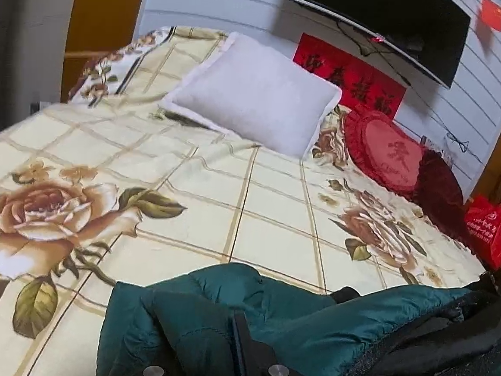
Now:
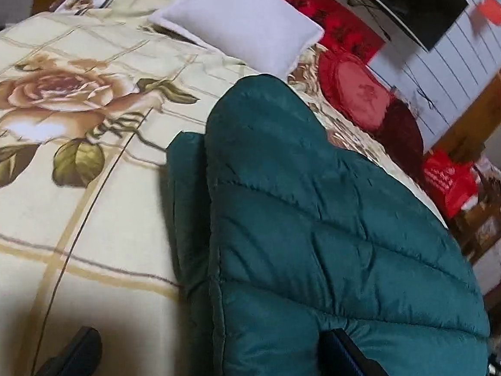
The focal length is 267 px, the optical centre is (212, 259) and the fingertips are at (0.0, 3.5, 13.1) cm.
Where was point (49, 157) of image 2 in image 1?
[14, 297]
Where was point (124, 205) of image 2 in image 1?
[65, 359]
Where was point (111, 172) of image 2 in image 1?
[59, 322]
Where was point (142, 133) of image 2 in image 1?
[103, 268]
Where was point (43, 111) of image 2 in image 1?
[20, 239]
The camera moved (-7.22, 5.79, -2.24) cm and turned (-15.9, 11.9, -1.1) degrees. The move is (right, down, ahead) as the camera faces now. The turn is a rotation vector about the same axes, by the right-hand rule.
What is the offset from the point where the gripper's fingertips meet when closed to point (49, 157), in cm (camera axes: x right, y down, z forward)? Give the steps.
In image 1: (14, 297)
Lens distortion: too large to triangulate
Depth ~ 15.3 cm
Right of the camera ~ -11.5 cm
Down from the camera ~ -7.3 cm
Offset = (right, down, depth) - fingertips = (-11.5, -7.3, 15.3) - (0.0, 3.5, 13.1) = (-11.5, -10.8, 2.2) cm
Would closing now pinch that exact spot? no
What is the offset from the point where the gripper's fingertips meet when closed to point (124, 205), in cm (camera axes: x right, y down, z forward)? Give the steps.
In image 1: (65, 359)
Lens distortion: too large to triangulate
Depth ~ 15.9 cm
Right of the camera ~ -5.6 cm
Down from the camera ~ -3.4 cm
Offset = (right, down, depth) - fingertips = (-5.6, -3.4, 15.9) - (0.0, 3.5, 13.1) = (-5.6, -6.9, 2.8) cm
Would closing now pinch that exact spot? no
